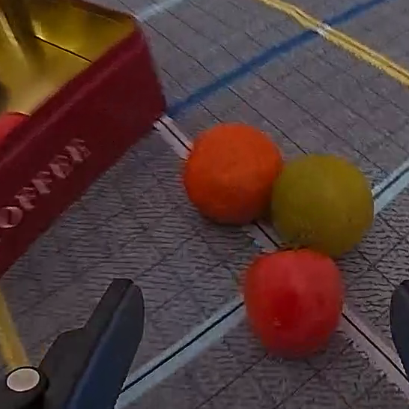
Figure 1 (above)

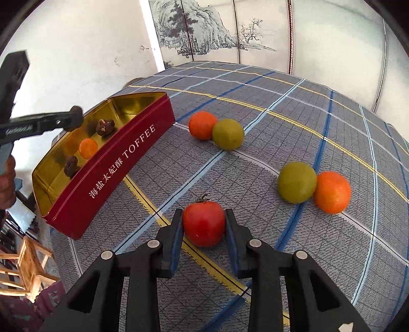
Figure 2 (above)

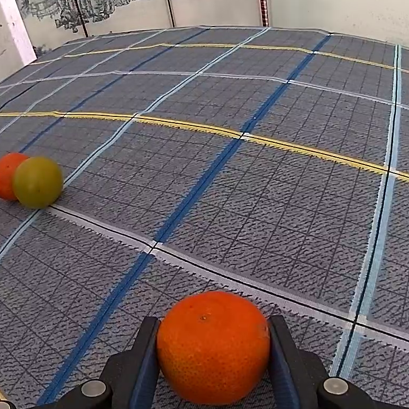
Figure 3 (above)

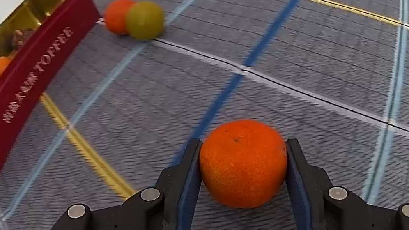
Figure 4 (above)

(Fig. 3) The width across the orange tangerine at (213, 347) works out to 3.6 centimetres.
